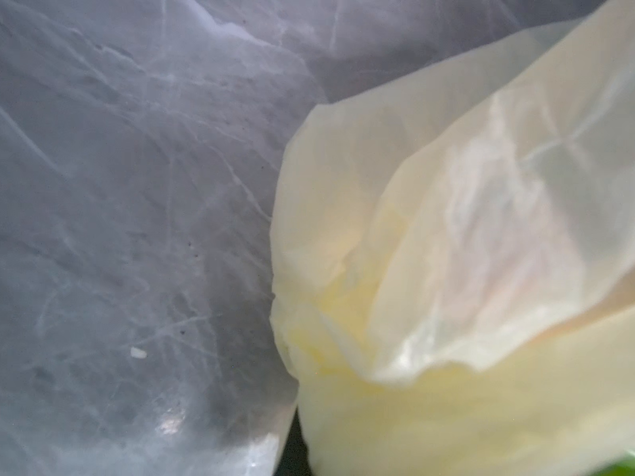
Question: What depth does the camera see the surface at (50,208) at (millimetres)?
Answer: Around 96 millimetres.

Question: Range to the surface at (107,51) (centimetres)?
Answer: Around 10.0 centimetres.

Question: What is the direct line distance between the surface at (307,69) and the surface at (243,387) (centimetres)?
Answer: Around 12.8 centimetres.

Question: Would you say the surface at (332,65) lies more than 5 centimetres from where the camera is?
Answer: Yes.

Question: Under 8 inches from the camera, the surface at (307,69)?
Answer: Yes.

